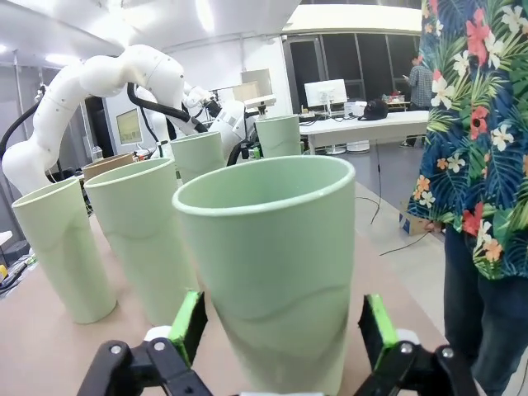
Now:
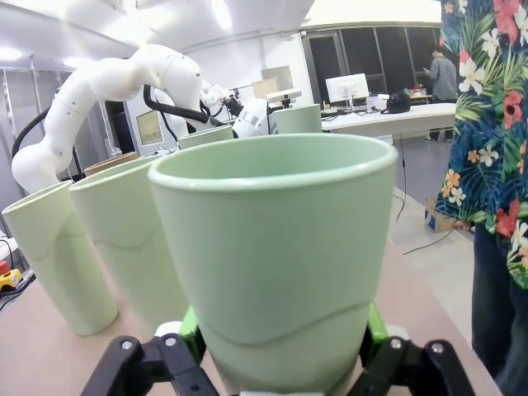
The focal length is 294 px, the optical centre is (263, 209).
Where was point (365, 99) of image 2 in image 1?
[342, 104]
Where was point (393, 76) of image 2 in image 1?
[372, 82]
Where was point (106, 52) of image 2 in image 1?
[89, 49]
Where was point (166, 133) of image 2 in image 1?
[146, 133]
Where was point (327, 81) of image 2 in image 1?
[306, 85]
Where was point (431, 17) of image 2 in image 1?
[414, 26]
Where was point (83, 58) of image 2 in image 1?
[67, 54]
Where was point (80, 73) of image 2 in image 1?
[69, 70]
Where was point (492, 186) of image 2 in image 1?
[459, 190]
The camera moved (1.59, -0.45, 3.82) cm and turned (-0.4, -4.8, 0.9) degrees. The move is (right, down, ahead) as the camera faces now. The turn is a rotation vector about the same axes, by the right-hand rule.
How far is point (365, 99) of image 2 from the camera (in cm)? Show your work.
Same point in image 1: (342, 104)
Lens distortion: too large to triangulate
Estimated depth: about 463.2 cm
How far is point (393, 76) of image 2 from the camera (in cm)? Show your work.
Same point in image 1: (372, 82)
Lens distortion: too large to triangulate
Estimated depth: about 549.5 cm
